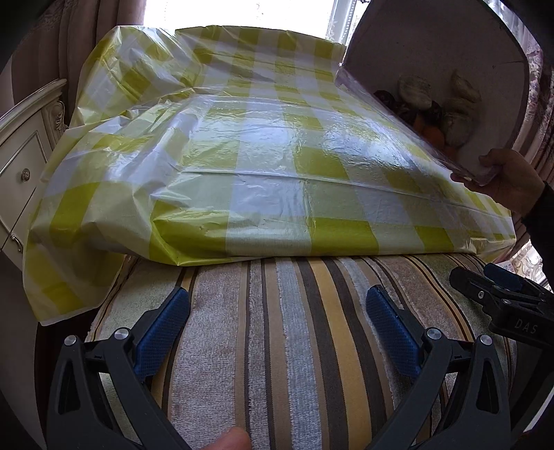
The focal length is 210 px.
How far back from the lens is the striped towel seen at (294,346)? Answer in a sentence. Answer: From where the picture was taken, the striped towel seen at (294,346) is about 3.7 inches away.
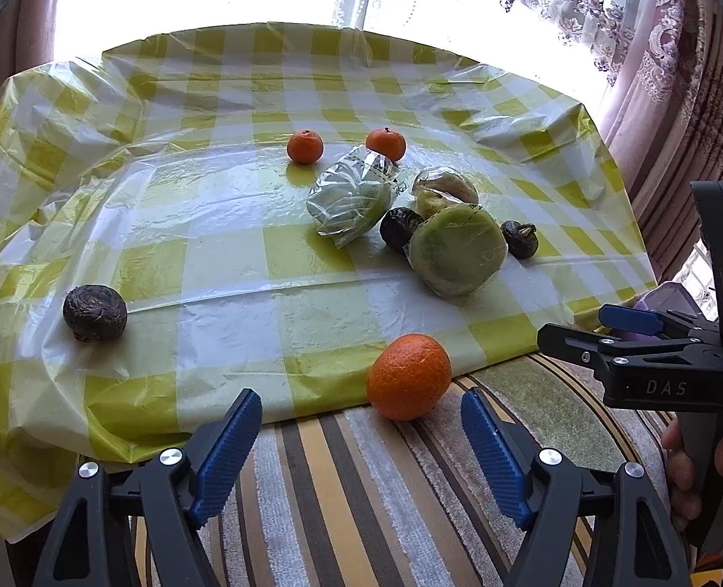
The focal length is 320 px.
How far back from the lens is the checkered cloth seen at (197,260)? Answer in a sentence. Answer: From where the picture was taken, the checkered cloth seen at (197,260) is about 7.6 inches away.
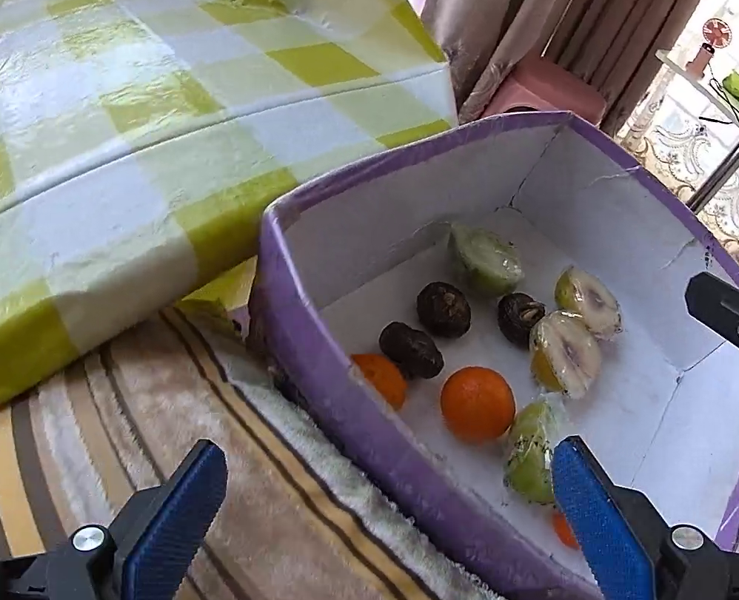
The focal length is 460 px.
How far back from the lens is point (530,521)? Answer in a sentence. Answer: From where the picture was taken, point (530,521) is about 9.4 inches away.
